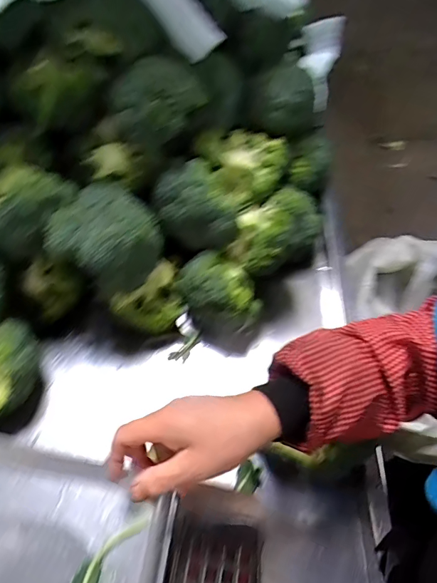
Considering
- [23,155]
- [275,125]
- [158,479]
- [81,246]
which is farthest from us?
[275,125]

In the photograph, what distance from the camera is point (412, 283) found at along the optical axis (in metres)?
1.071

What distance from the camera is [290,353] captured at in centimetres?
34.6

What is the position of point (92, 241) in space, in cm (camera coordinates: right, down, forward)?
(-14.3, -5.7, 46.3)

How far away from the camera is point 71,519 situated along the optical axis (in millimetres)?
384

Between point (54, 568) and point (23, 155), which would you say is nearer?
point (54, 568)

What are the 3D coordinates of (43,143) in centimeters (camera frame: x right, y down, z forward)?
(-22.5, -18.9, 52.5)

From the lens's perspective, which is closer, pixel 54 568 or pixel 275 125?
pixel 54 568

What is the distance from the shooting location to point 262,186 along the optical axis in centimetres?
58.5

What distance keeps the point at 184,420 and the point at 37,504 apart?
7.33 inches

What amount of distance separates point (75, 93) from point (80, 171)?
9.8 centimetres

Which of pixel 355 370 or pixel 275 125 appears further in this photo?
pixel 275 125

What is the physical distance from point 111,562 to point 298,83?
0.641m

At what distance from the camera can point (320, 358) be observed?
0.343 m

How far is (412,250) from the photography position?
1030mm

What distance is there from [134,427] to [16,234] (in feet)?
0.904

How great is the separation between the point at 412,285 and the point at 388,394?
836 mm

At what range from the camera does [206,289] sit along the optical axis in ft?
1.774

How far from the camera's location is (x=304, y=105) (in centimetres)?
65.6

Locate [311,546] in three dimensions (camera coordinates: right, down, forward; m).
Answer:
(0.108, 0.295, 0.475)

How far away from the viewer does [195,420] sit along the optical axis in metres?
0.321

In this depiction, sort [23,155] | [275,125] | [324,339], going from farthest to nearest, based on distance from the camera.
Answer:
[275,125] → [23,155] → [324,339]

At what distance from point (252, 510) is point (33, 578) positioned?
8.83 inches
